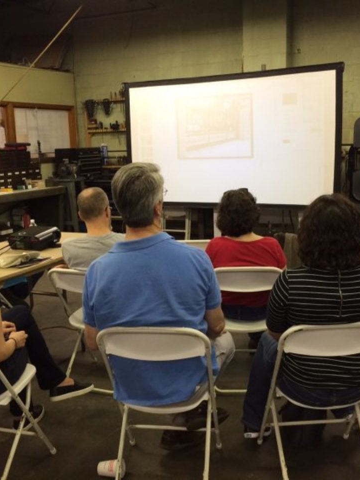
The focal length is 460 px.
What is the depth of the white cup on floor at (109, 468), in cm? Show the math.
Endpoints: (96, 468), (125, 469)
Physical span ≈ 12.2 cm
Span in the image = √((125 - 96)² + (469 - 468)²) = 29 px
Depth = focal length · physical span / span in the image = 460 · 12.2 / 29 = 193.5 cm
